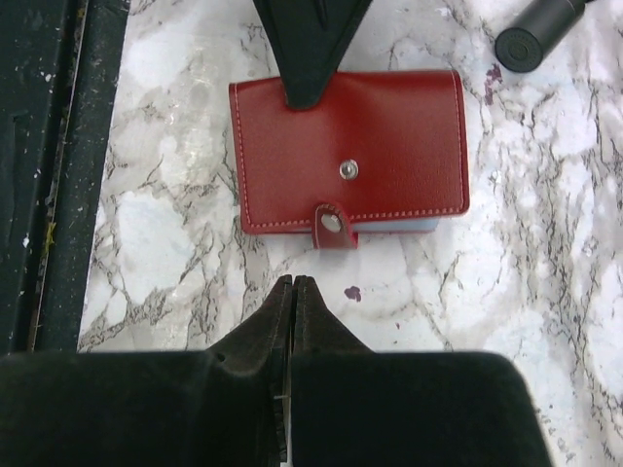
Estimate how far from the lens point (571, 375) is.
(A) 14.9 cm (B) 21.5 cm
B
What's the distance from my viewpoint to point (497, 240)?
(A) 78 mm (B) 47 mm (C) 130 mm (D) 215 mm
D
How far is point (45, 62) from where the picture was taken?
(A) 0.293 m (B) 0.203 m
B
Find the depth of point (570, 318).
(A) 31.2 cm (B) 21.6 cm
B
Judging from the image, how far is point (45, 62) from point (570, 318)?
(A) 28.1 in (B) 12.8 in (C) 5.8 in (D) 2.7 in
B
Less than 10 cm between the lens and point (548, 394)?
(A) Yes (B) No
B
